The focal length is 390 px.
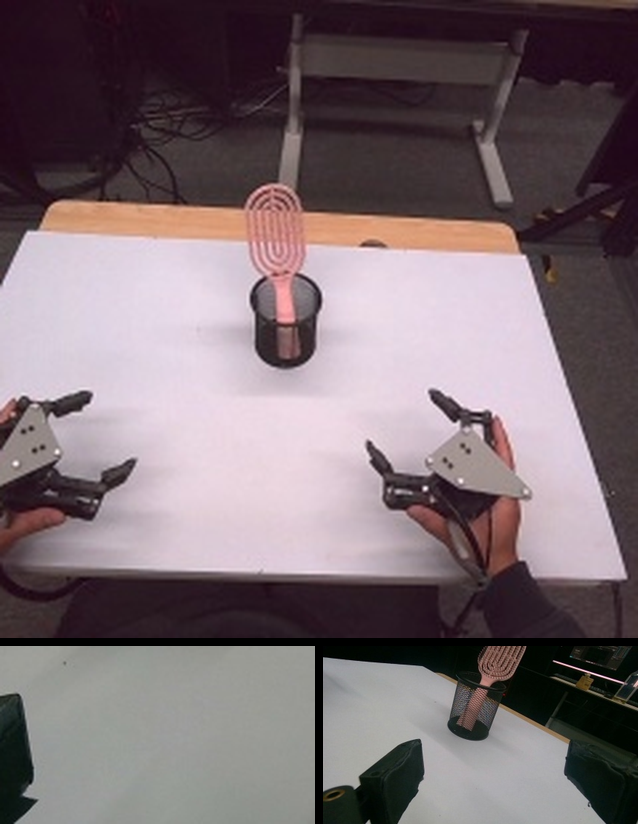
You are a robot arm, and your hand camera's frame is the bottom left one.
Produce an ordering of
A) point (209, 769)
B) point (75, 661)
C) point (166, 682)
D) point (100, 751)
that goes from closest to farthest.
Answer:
point (209, 769) → point (100, 751) → point (166, 682) → point (75, 661)

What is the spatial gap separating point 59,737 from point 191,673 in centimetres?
8.9

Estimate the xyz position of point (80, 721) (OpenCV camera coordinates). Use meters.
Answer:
(-0.045, -0.008, 0.233)

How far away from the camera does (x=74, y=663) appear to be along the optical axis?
28.8 centimetres

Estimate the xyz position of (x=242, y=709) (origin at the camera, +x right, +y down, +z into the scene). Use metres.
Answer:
(0.046, -0.014, 0.206)

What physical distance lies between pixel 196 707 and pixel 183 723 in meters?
0.014

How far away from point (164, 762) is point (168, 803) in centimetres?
2.5

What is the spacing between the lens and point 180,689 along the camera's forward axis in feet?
0.762

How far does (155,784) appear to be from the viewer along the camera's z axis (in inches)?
7.21

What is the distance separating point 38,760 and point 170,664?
0.102 metres

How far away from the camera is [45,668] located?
29.3cm

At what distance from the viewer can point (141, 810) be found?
0.174m

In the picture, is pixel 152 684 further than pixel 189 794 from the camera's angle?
Yes

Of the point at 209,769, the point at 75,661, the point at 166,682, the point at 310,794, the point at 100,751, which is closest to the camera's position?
the point at 310,794

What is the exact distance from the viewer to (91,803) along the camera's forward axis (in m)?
0.185

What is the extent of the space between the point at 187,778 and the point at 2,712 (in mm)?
110

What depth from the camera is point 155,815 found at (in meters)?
0.170

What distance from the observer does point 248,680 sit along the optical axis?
223 millimetres

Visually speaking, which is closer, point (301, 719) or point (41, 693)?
point (301, 719)

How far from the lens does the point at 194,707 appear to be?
21.7cm

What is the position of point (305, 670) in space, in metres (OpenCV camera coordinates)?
(0.085, -0.037, 0.217)
